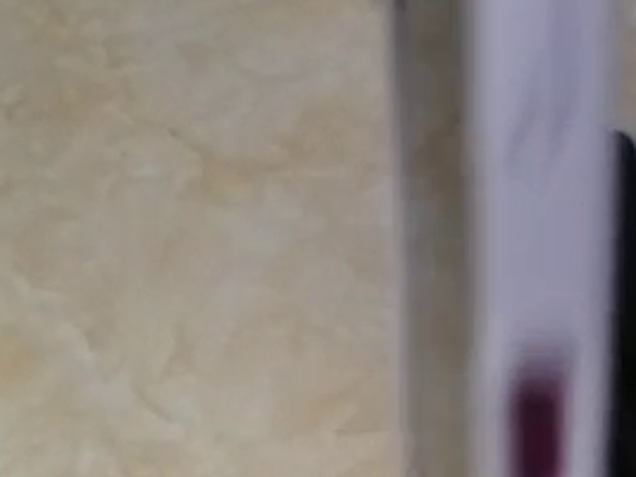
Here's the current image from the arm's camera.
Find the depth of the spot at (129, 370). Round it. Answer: 38 centimetres
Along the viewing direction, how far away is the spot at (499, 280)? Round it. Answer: 11 centimetres
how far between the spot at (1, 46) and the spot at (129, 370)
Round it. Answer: 16 centimetres
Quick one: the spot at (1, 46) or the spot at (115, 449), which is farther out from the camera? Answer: The spot at (1, 46)
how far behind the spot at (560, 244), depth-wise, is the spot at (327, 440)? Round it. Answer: 26 centimetres
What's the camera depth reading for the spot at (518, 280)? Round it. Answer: 11 centimetres
